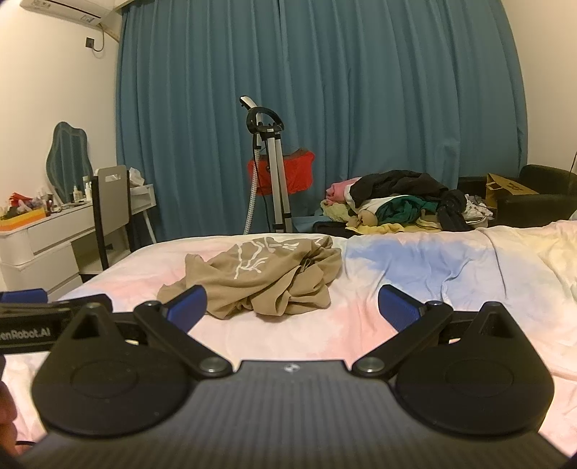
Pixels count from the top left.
Operator: farther from camera: pixel (366, 289) or pixel (141, 106)?
Robot: Between pixel (366, 289) and pixel (141, 106), the greater distance from the camera belongs to pixel (141, 106).
Operator: please estimate depth for pixel (137, 41)
Robot: The distance between the lens and pixel (137, 41) is 1.59 m.
Operator: From where the camera stands, is pixel (449, 78) or pixel (155, 94) closer?
Robot: Between pixel (449, 78) and pixel (155, 94), the lens is nearest to pixel (449, 78).
Operator: Pixel (127, 147) is how far from the camera?
Robot: The depth of pixel (127, 147) is 1.85 m.
Operator: So how far away from us is pixel (210, 134) in this picture?
Robot: From the lens, pixel (210, 134) is about 1.67 m away.
Operator: Estimate the true distance between pixel (366, 289) and pixel (141, 106).
Robot: In the real scene, pixel (366, 289) and pixel (141, 106) are separated by 2.15 m, point to point.
Operator: I want to know how far pixel (127, 147) is from pixel (155, 94).
Robot: From pixel (127, 147) to pixel (155, 94) it is 0.51 m.
